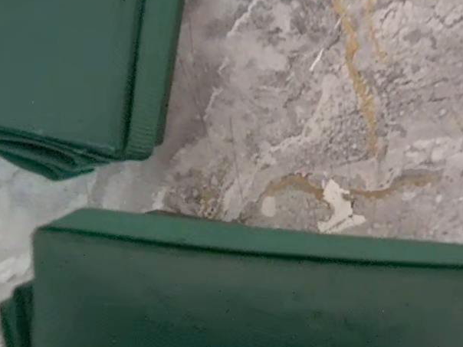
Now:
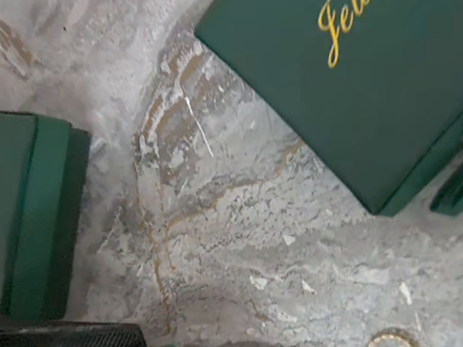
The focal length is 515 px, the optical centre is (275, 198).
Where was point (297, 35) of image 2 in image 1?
out of view
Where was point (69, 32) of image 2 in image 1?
out of view
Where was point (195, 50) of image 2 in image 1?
out of view
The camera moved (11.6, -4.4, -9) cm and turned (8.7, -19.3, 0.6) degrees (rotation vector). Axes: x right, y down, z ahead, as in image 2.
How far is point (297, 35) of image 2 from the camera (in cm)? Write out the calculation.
In image 1: out of view, so can't triangulate
Depth ≈ 15.7 cm
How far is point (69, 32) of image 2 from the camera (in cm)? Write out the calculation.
In image 1: out of view, so can't triangulate
Depth ≈ 25.0 cm
